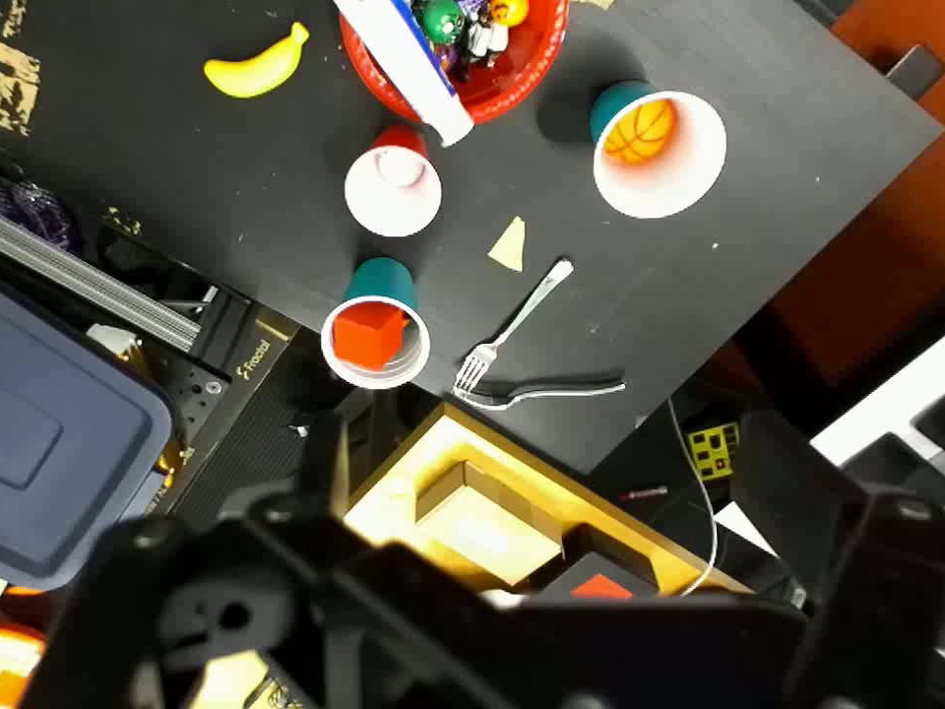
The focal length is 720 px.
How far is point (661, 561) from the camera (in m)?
0.933
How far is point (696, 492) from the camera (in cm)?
192.5
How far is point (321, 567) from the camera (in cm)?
9.6
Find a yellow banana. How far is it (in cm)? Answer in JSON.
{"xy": [245, 77], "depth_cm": 62.0}
